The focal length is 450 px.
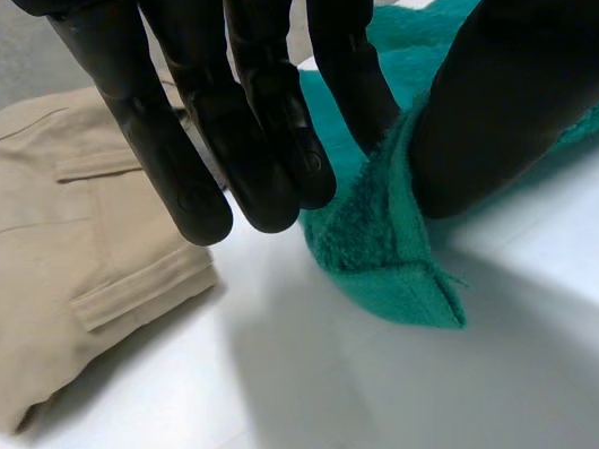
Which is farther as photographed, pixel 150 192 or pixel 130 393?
pixel 150 192

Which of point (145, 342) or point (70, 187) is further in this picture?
point (70, 187)

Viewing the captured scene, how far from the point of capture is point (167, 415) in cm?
15.4

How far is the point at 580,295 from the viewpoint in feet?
0.360

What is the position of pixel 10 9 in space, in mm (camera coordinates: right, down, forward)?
(-330, -246, 530)

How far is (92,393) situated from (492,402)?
159 mm

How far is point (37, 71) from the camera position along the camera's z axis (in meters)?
0.557

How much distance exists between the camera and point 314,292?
0.547 ft

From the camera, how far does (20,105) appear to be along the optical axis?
300mm

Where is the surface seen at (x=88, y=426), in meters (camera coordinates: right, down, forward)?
(-0.081, 0.078, 0.172)

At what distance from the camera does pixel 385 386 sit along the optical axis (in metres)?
0.118

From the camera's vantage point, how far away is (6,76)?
1.802 feet

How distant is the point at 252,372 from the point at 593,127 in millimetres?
147

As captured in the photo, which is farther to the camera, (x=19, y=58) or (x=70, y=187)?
(x=19, y=58)

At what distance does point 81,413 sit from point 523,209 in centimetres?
18.5

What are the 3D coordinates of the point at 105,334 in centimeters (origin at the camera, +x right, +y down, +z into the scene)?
(-7.6, 4.3, 17.7)

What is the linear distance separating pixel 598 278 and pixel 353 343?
0.070 meters

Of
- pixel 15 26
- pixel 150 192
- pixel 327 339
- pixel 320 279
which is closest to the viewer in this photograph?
pixel 327 339

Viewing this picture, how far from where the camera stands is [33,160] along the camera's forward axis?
10.46 inches

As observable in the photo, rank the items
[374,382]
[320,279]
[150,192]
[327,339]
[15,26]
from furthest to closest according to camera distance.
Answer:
[15,26] → [150,192] → [320,279] → [327,339] → [374,382]

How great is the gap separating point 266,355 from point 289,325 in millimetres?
14

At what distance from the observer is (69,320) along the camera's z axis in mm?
172

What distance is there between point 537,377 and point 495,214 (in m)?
0.065
